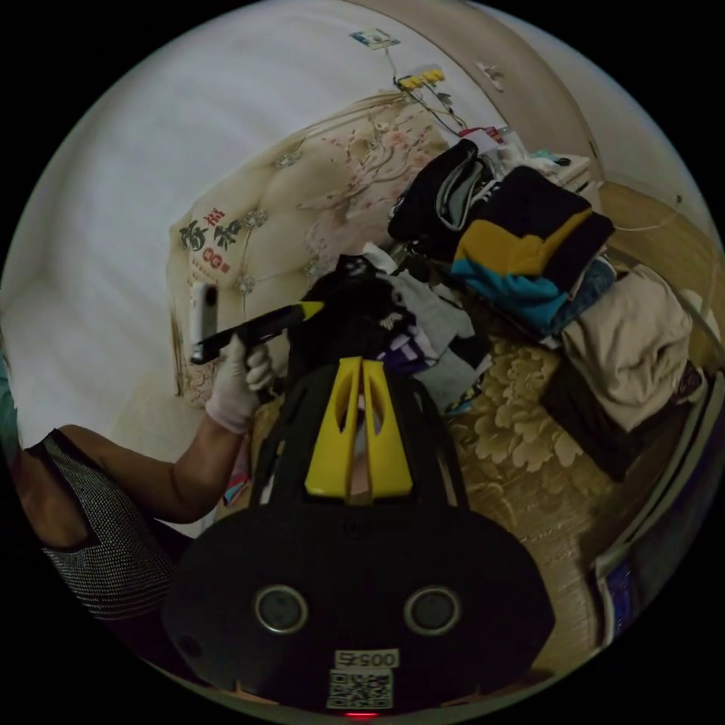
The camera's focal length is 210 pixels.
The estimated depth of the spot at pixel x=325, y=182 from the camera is 66 centimeters.
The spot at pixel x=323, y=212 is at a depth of 73 centimeters.
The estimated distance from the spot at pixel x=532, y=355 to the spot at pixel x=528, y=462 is 22 centimeters.
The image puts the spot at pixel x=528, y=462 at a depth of 27 centimeters.
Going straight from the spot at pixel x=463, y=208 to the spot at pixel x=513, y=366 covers 40 centimeters.
